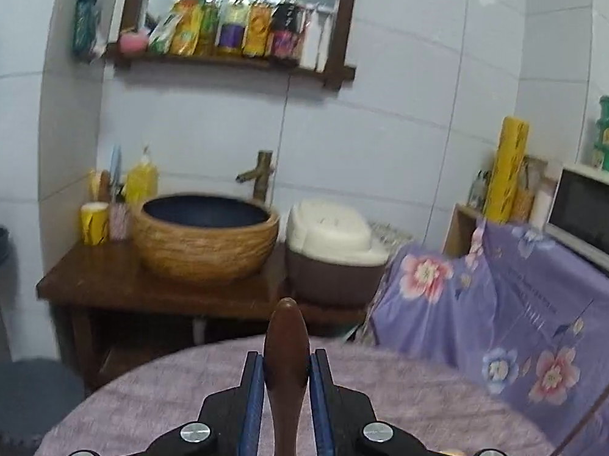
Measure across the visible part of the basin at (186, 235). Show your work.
Physical size ≈ 34.3 cm
Opposite edges: (132, 235), (276, 239)
Size in the image = √((276 − 132)² + (239 − 235)²) = 144 px
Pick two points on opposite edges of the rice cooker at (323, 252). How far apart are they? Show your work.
Physical size ≈ 22.8 cm
Opposite edges: (286, 249), (387, 259)
Size in the image = √((387 − 286)² + (259 − 249)²) = 101 px
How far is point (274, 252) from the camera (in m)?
1.094
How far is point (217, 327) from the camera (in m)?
1.043
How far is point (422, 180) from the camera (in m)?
1.256
